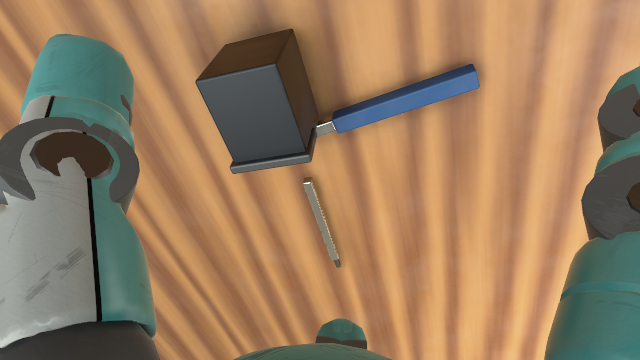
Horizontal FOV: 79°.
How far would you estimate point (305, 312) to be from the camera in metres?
0.55

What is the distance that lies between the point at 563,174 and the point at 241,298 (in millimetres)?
420

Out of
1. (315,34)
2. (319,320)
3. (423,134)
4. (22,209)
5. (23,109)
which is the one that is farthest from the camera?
(319,320)

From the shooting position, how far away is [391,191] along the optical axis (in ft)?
1.31

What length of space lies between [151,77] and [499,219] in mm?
365

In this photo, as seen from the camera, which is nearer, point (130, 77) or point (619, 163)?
point (619, 163)

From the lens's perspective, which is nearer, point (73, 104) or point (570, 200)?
point (73, 104)

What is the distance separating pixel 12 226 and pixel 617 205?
3.90 inches

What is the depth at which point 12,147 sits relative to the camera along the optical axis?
68 mm

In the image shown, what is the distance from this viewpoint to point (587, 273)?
63mm

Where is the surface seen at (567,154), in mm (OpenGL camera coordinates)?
(221, 23, -350)

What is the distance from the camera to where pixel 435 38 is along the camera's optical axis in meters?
0.30

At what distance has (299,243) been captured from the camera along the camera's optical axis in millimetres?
464

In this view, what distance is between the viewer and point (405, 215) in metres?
0.42

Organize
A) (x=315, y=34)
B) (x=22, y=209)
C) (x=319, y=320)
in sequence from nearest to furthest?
1. (x=22, y=209)
2. (x=315, y=34)
3. (x=319, y=320)

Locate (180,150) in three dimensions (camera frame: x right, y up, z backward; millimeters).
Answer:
(-140, 30, -395)

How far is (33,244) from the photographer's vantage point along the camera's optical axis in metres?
0.06

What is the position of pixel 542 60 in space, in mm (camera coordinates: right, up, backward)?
(171, 92, -301)

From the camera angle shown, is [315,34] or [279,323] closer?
[315,34]

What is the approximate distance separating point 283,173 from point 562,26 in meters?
0.26

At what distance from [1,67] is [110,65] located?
1.187 feet

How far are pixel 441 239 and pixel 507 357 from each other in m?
0.27

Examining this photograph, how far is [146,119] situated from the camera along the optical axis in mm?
375
